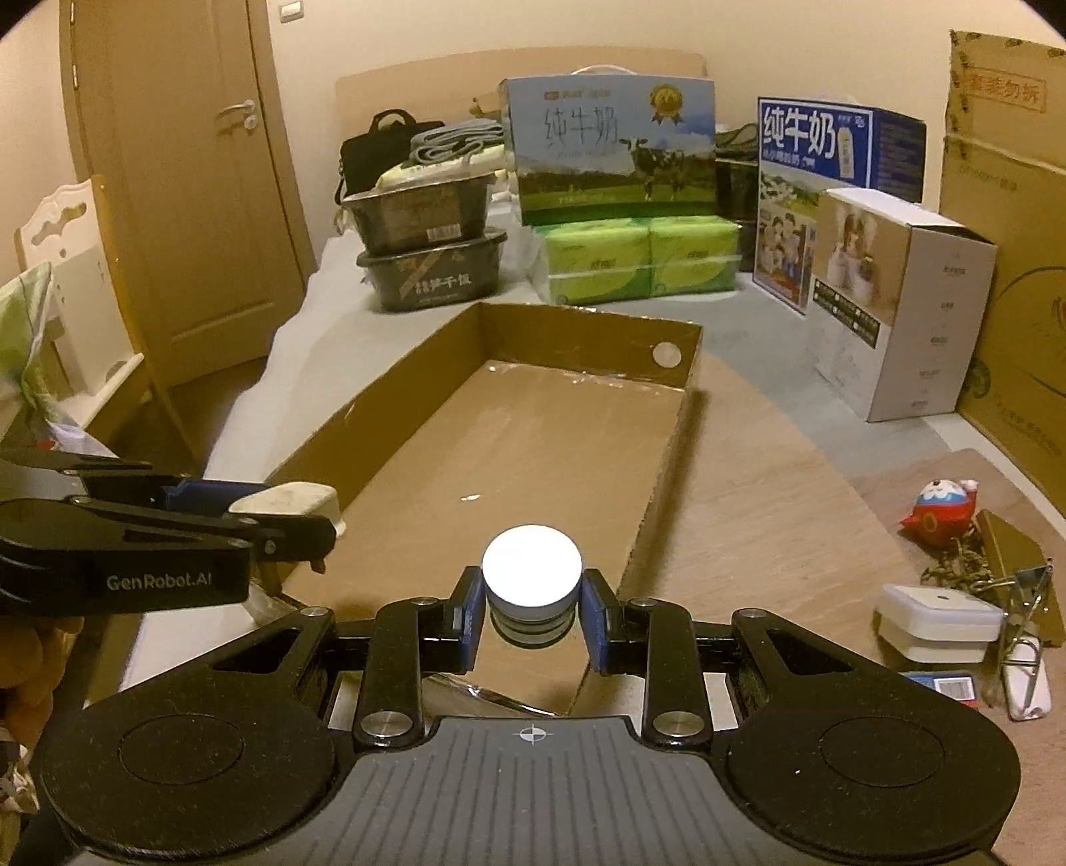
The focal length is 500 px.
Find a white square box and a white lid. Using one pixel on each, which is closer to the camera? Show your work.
White square box: pixel (940, 623), depth ≈ 16.8 cm
White lid: pixel (532, 567), depth ≈ 12.3 cm
Compare the depths: 12.3 < 16.8
Answer: white lid
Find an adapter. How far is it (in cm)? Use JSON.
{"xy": [294, 501], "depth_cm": 19.2}
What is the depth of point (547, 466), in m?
0.362
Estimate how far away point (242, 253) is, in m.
1.514
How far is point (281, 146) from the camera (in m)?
1.317
